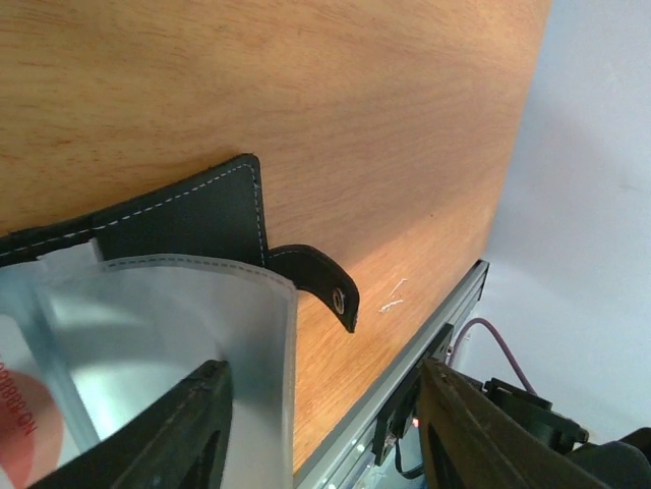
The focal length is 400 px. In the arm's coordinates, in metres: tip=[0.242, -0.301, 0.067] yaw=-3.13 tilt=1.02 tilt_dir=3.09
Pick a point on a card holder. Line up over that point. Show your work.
Card holder: at (193, 219)
Where the gripper would land: (271, 356)
Gap right in the image ≈ 0.009 m (measured parallel to the ground, though from here the point appears left of the landing spot)
Gap up in the image ≈ 0.027 m
Image right, in the arm's axes = (cos(yaw), sin(yaw)) = (cos(-3.13), sin(-3.13)) = (-1.000, -0.012)
Image up, in the arm's axes = (-sin(yaw), cos(yaw)) = (0.012, -1.000)
Move = gap right × image right + gap up × image up = 0.009 × (-1.000, -0.012) + 0.027 × (0.012, -1.000) = (-0.009, -0.027) m
New position = tip + move = (0.242, -0.301) + (-0.009, -0.027) = (0.233, -0.328) m
Distance to move = √((-0.009)² + (-0.027)²) = 0.028 m
Lined up before moving (within 0.02 m)? 0.028 ≥ 0.02, so no
